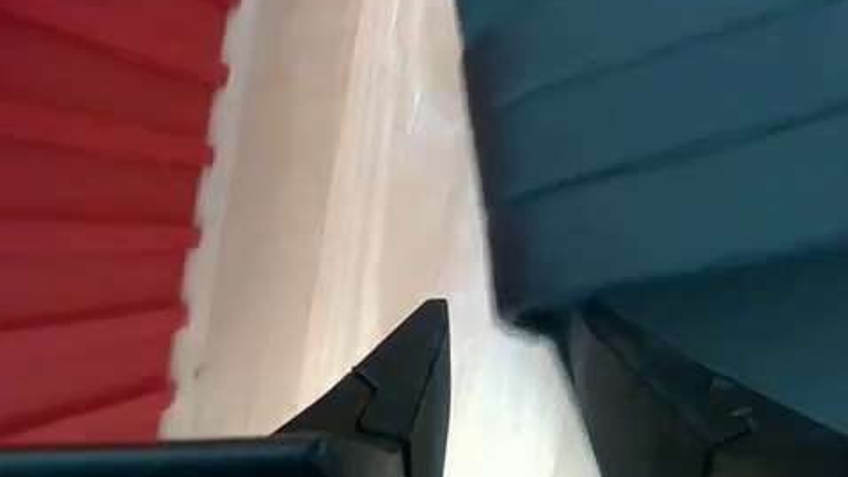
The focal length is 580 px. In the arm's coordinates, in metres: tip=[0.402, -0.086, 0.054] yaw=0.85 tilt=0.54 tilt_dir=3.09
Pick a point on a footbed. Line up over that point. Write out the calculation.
Footbed: at (809, 339)
Going straight down, the gripper lands at: (519, 315)
Offset right in the picture ≈ 0.056 m
Offset up in the picture ≈ -0.006 m
Picture right, in the arm's axes = (cos(yaw), sin(yaw)) = (cos(0.85), sin(0.85)) = (0.660, 0.751)
Picture up, in the arm's axes = (-sin(yaw), cos(yaw)) = (-0.751, 0.660)
Move = offset right × picture right + offset up × picture up = 0.056 × (0.660, 0.751) + (-0.006) × (-0.751, 0.660) = (0.041, 0.038) m
Target = tip + move = (0.402, -0.086) + (0.041, 0.038) = (0.443, -0.048) m
Length of the move = √(0.041² + 0.038²) = 0.056 m
Lined up to begin with (within 0.02 m)? 0.056 ≥ 0.02, so no
